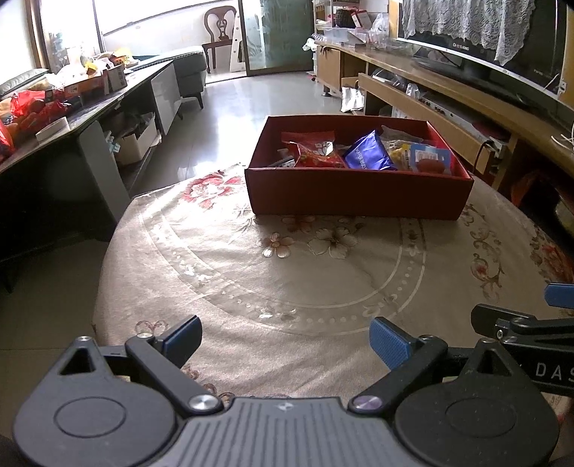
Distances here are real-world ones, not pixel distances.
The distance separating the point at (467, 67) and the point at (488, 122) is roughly 403 mm.
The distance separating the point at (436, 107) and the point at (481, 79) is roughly 308 mm.
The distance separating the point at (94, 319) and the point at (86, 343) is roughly 258 mm.
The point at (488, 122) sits 479 mm from the camera.
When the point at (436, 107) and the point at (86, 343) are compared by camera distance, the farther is the point at (436, 107).
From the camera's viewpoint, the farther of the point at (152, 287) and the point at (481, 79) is the point at (481, 79).
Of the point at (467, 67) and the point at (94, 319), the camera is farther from the point at (467, 67).
